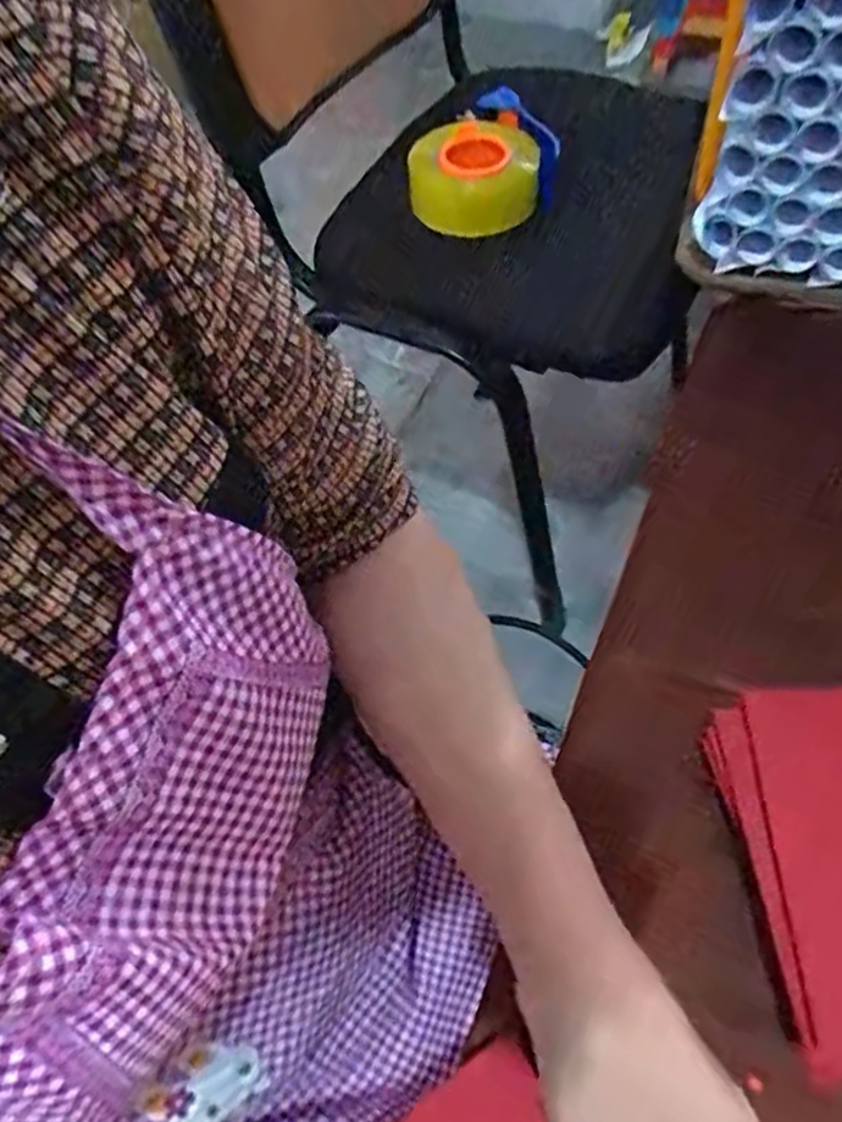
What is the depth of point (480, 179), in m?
0.756
